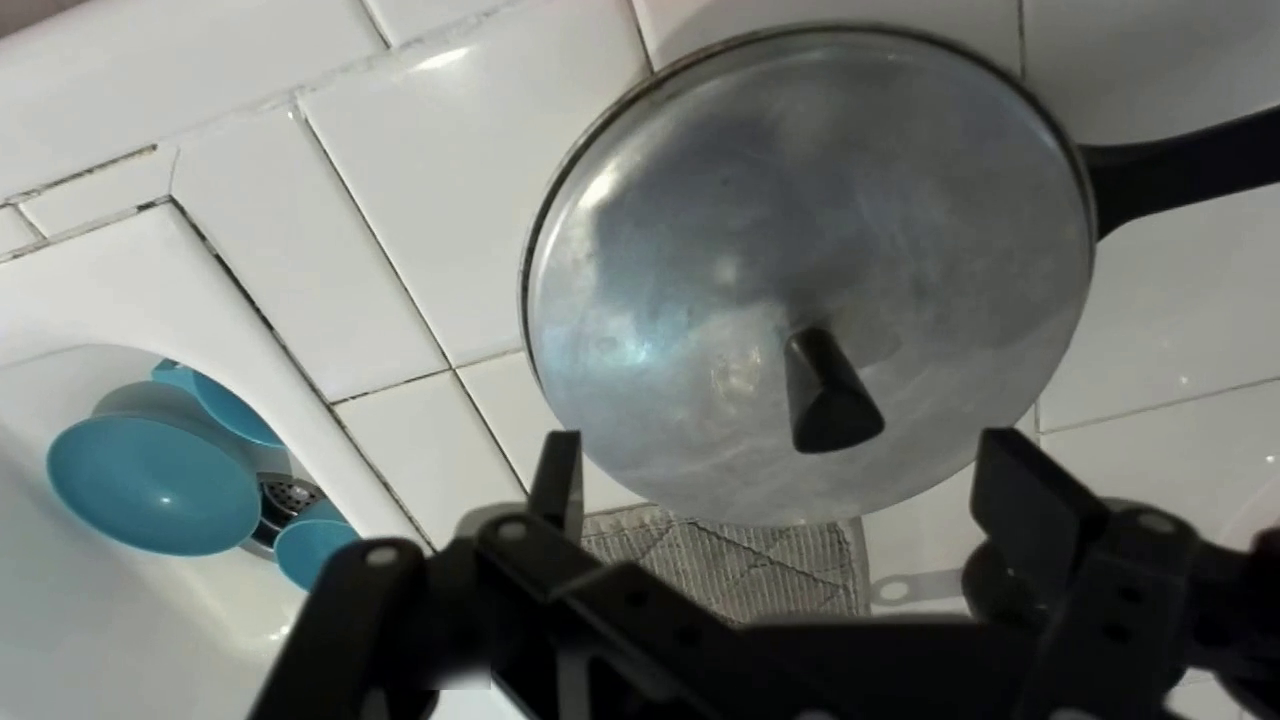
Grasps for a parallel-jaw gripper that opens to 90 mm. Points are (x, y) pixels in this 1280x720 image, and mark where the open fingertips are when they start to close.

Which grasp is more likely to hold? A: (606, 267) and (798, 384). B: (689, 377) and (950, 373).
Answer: B

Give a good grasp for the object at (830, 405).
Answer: [[707, 361], [933, 364]]

